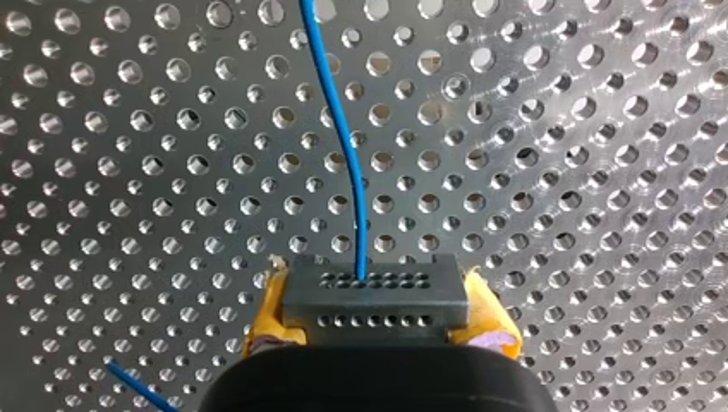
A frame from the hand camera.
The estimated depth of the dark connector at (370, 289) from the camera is 11.6 centimetres.
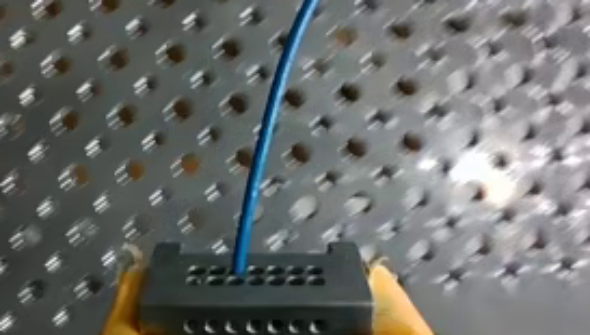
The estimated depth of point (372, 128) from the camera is 23.4 centimetres.
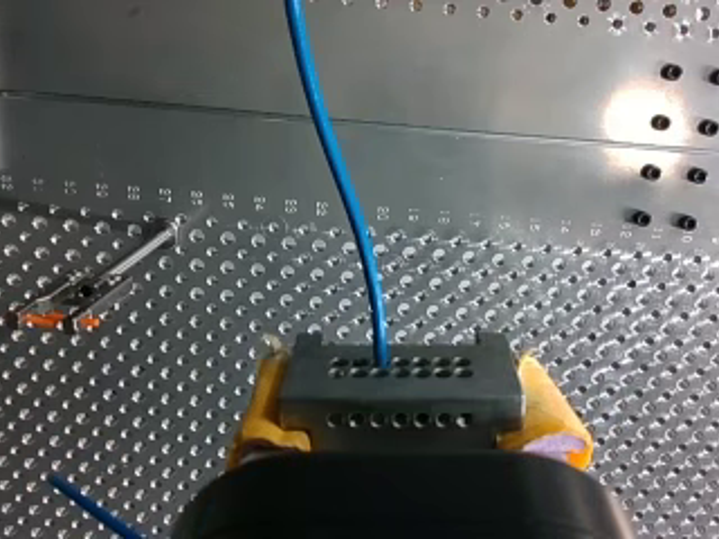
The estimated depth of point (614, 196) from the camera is 43.2 centimetres.
